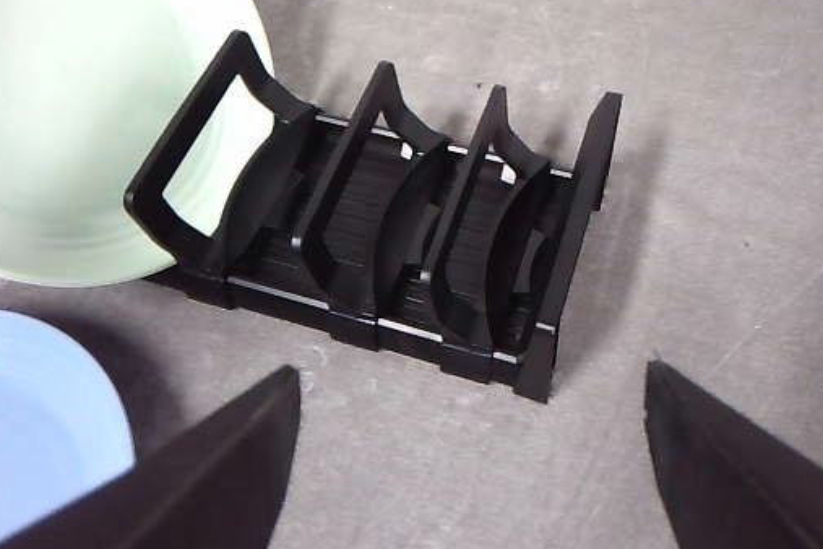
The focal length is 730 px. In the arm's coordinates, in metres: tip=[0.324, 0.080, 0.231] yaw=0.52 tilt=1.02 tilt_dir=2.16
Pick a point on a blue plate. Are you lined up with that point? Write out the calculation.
Blue plate: pixel (31, 421)
Spot straight below the gripper: below the picture
Offset right in the picture ≈ -0.217 m
Offset up in the picture ≈ 0.071 m
Picture right, in the arm's axes = (cos(yaw), sin(yaw)) = (cos(0.52), sin(0.52)) = (0.868, 0.497)
Picture up, in the arm's axes = (-sin(yaw), cos(yaw)) = (-0.497, 0.868)
Move = offset right · picture right + offset up · picture up = -0.217 · (0.868, 0.497) + 0.071 · (-0.497, 0.868) = (-0.224, -0.046) m
New position = tip + move = (0.324, 0.080) + (-0.224, -0.046) = (0.100, 0.034) m
Length of the move = √((-0.224)² + (-0.046)²) = 0.229 m
Lined up (within 0.02 m)? 0.229 ≥ 0.02, so no
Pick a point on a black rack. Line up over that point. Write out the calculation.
Black rack: pixel (400, 239)
Spot straight below the gripper: below the picture
Offset right in the picture ≈ -0.053 m
Offset up in the picture ≈ 0.153 m
Picture right, in the arm's axes = (cos(yaw), sin(yaw)) = (cos(0.52), sin(0.52)) = (0.868, 0.497)
Picture up, in the arm's axes = (-sin(yaw), cos(yaw)) = (-0.497, 0.868)
Move = offset right · picture right + offset up · picture up = -0.053 · (0.868, 0.497) + 0.153 · (-0.497, 0.868) = (-0.122, 0.106) m
New position = tip + move = (0.324, 0.080) + (-0.122, 0.106) = (0.202, 0.186) m
Length of the move = √((-0.122)² + 0.106²) = 0.162 m
Lined up already (within 0.02 m)? 0.162 ≥ 0.02, so no
